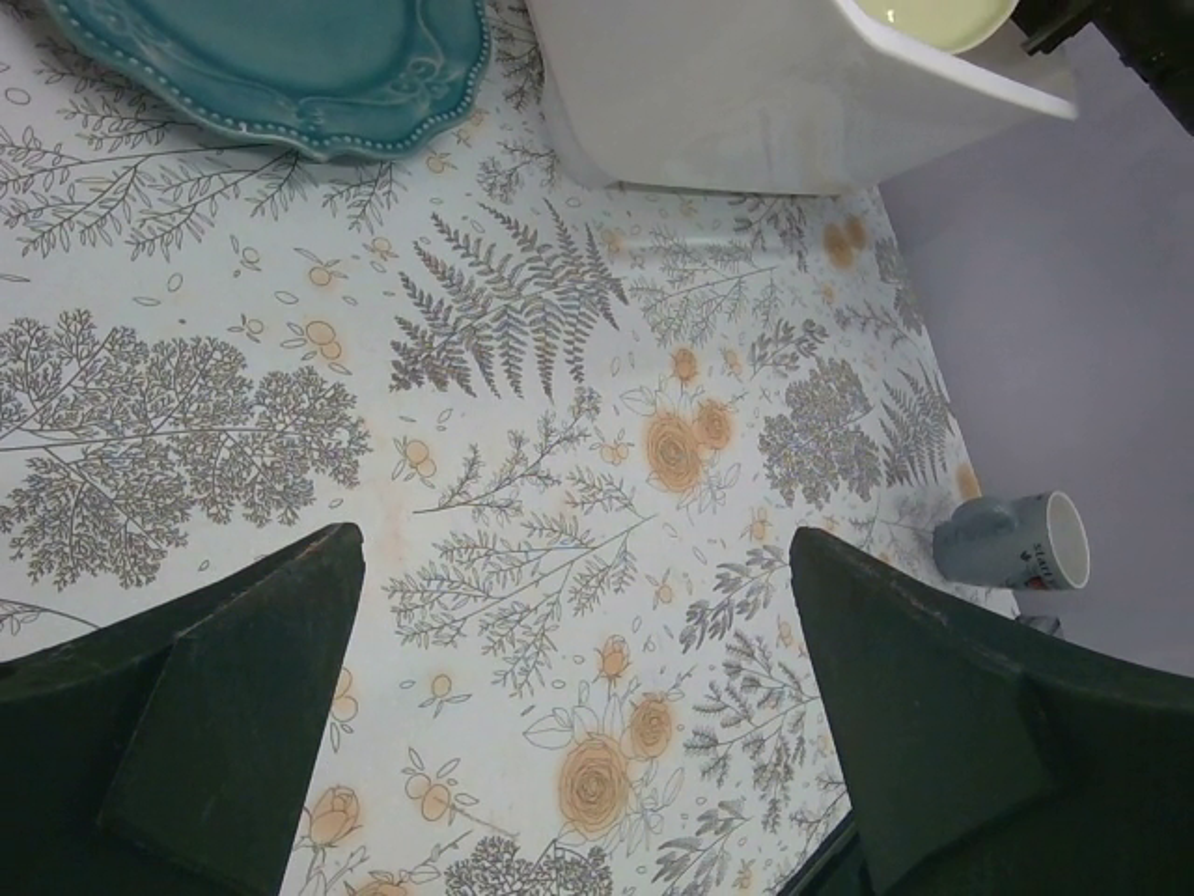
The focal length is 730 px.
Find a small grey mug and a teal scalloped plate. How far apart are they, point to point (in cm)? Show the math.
Small grey mug: at (1027, 542), depth ≈ 49.8 cm
Teal scalloped plate: at (329, 79), depth ≈ 30.3 cm
Difference in the image plane ≈ 46.5 cm
Depth difference = 49.8 - 30.3 = 19.5 cm
Straight-line distance = √(difference in the image plane² + depth difference²) = √(46.5² + 19.5²) = 50.4 cm
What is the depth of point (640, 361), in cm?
39.9
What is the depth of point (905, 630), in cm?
9.7
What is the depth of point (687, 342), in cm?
42.8
